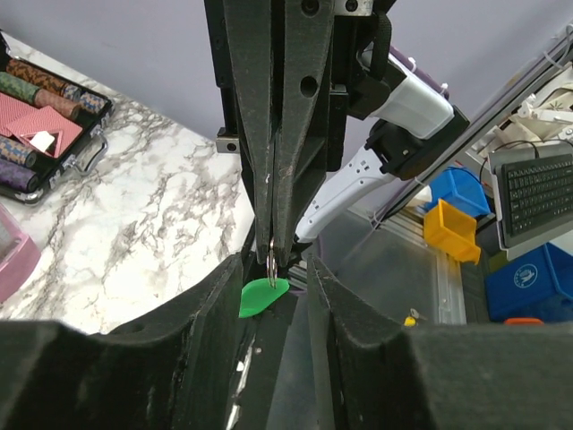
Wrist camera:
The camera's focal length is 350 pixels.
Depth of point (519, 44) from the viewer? Close to 605 mm.
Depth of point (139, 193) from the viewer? Close to 704 mm.
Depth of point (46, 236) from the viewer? Close to 582 mm.
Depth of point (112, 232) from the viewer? Close to 635 mm.
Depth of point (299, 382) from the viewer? Close to 634 mm.
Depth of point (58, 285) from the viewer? Close to 549 mm.
